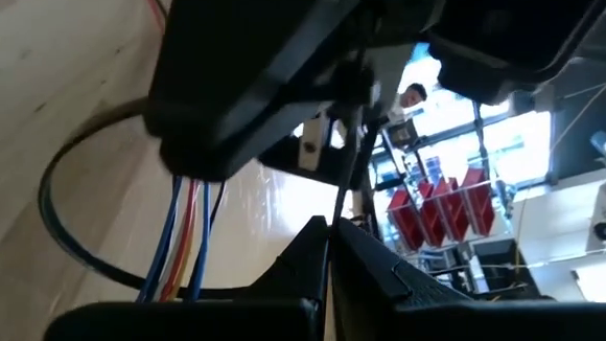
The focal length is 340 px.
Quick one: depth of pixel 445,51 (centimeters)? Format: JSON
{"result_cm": 12.6}
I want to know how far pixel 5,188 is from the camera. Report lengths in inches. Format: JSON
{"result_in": 4.2}
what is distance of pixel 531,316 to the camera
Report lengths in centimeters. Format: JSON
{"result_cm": 3.4}
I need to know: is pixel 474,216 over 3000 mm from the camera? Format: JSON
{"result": true}
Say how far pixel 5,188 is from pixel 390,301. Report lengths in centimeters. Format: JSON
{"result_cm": 12.1}
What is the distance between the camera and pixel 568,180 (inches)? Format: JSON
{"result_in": 136.6}
